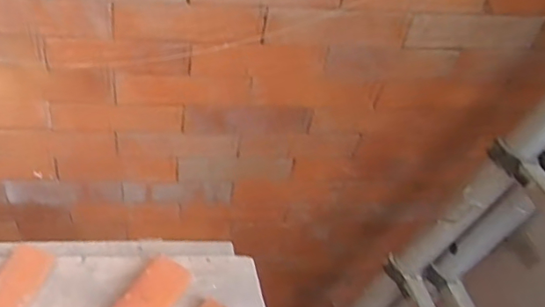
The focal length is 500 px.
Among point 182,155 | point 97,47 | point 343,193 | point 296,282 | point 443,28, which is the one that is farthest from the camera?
point 296,282

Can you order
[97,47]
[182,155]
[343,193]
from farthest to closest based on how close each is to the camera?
[343,193]
[182,155]
[97,47]

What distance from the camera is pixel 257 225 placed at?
3.682 ft

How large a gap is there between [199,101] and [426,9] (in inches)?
15.22

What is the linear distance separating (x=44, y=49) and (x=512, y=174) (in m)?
0.76

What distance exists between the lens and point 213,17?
2.561ft

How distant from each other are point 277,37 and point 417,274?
51.5cm

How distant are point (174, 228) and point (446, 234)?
53.3 cm

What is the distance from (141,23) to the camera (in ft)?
2.51

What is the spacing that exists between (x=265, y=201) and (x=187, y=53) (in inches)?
15.57

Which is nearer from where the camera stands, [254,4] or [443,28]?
[254,4]

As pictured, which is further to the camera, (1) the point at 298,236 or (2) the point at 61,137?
(1) the point at 298,236

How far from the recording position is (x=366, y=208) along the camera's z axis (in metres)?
1.15

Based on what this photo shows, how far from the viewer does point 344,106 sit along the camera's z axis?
0.96 metres

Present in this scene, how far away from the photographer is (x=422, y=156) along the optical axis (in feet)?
3.45

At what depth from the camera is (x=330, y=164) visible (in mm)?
1052

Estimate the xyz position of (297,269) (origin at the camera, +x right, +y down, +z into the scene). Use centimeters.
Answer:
(5.7, 28.4, 124.3)

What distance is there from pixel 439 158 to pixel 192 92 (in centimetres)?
50.6

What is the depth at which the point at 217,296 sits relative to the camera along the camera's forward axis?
2.196 feet

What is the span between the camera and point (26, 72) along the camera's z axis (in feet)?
2.55

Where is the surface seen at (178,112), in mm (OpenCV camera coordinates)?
(-169, -74, 891)

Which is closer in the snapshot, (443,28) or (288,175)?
(443,28)

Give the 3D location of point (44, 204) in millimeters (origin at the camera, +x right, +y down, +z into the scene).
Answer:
(-471, 105, 977)
